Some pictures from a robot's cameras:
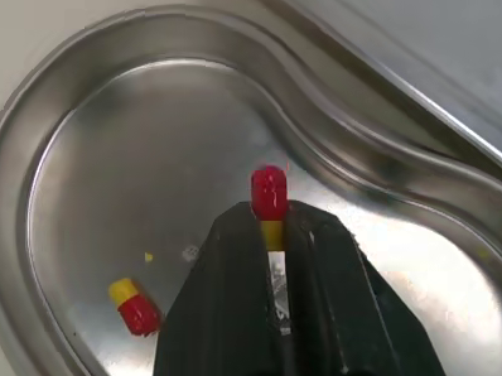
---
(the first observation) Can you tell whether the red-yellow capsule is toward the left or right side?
Left
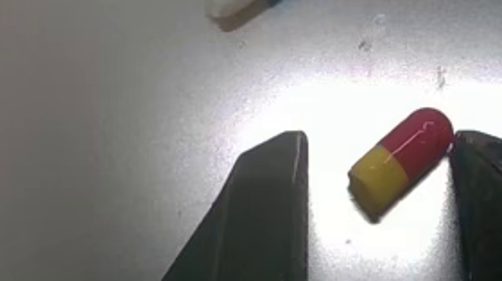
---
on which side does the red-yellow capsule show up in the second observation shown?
Right
